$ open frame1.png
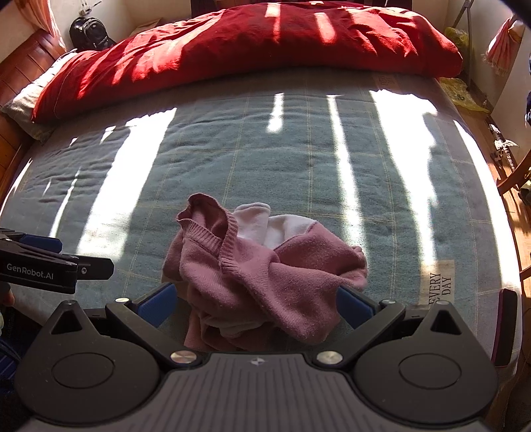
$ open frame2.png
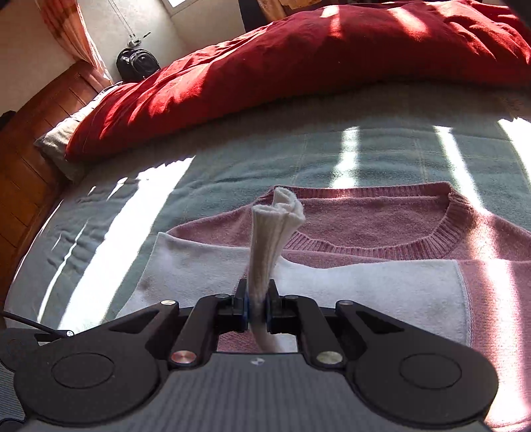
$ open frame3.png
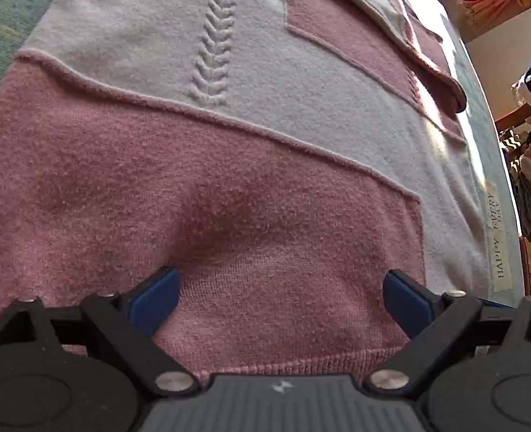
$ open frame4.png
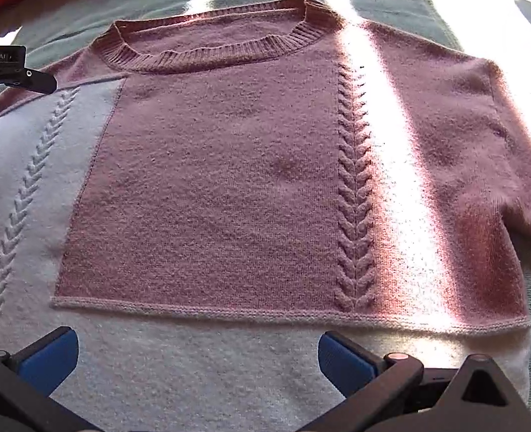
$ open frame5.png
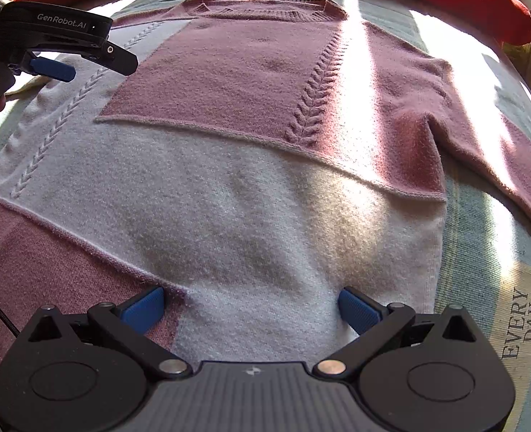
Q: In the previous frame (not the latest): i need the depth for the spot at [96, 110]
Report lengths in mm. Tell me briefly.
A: Estimated at 275 mm.
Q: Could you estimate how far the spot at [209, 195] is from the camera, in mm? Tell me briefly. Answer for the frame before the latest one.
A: Roughly 217 mm from the viewpoint.
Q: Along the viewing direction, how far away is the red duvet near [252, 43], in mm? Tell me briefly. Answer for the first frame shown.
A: Approximately 579 mm.
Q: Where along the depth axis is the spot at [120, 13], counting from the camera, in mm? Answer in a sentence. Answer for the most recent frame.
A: It's roughly 349 mm from the lens.
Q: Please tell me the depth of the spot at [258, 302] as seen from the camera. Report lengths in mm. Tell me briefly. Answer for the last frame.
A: Somewhere near 133 mm.
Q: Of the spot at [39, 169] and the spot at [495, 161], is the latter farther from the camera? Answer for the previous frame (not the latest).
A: no
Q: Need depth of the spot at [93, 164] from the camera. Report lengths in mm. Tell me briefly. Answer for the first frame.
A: About 626 mm.
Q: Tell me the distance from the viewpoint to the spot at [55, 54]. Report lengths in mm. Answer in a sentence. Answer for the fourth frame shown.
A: Its depth is about 353 mm.
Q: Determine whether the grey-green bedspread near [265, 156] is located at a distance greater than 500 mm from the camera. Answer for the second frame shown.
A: no
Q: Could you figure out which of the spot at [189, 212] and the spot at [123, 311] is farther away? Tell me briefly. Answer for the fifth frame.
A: The spot at [189, 212], by depth.
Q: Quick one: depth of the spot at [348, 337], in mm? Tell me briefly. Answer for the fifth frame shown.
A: 125 mm from the camera.
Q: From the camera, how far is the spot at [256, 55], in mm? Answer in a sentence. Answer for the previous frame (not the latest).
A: The camera is 276 mm from the spot at [256, 55].
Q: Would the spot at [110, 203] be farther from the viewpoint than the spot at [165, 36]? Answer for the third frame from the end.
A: no
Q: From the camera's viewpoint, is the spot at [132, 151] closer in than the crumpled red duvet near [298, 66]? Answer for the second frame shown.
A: no
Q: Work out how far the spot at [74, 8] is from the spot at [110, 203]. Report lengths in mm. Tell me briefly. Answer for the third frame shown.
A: Roughly 102 mm.
